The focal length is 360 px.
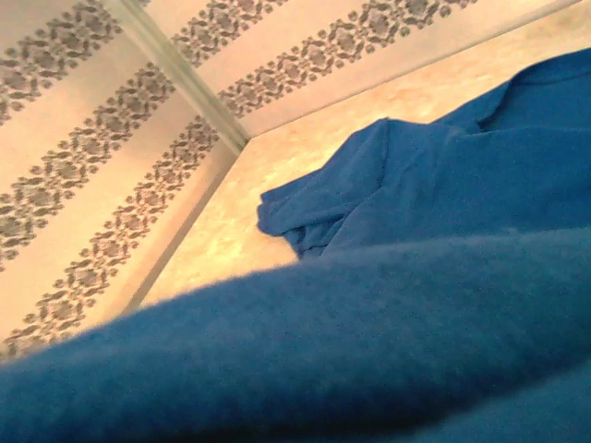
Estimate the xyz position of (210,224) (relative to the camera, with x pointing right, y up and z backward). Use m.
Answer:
(-0.143, 0.001, -0.609)

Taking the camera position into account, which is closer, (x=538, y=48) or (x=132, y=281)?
(x=538, y=48)

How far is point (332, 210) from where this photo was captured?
1.249 ft

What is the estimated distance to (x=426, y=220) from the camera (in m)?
0.303

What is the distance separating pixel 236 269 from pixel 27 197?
1.158ft

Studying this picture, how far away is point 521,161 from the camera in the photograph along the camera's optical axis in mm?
276

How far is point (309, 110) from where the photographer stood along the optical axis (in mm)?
710

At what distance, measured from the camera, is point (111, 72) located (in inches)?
25.59

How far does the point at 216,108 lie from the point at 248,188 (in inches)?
10.91

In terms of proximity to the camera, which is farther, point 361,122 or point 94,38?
point 94,38

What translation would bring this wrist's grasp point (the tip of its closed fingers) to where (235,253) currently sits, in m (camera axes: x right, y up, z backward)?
(-0.081, -0.002, -0.395)

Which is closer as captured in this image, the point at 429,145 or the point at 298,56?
the point at 429,145

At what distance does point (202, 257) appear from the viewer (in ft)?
1.782

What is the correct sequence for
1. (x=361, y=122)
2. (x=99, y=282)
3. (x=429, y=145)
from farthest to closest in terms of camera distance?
1. (x=99, y=282)
2. (x=361, y=122)
3. (x=429, y=145)

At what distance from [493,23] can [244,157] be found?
1.518 feet

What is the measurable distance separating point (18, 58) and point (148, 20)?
0.784ft

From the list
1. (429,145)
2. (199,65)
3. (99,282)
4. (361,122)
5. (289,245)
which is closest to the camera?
(429,145)

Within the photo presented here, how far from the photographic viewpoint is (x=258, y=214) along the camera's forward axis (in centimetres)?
48.7

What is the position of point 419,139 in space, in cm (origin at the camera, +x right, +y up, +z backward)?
(12.5, 8.7, -36.6)

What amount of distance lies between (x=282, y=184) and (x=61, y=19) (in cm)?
46.7

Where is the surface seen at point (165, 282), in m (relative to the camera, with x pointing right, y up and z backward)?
(-0.202, -0.089, -0.564)

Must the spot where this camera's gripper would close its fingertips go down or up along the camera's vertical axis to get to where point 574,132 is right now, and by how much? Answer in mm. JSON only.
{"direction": "up", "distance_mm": 103}

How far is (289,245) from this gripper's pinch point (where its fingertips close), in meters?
0.329

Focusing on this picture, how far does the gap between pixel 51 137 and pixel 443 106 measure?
58.1 cm

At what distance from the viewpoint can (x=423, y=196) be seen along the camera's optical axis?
1.043ft

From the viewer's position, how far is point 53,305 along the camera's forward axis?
55.0 cm

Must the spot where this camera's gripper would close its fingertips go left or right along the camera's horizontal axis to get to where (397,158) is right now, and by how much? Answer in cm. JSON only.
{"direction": "right", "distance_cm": 10.5}
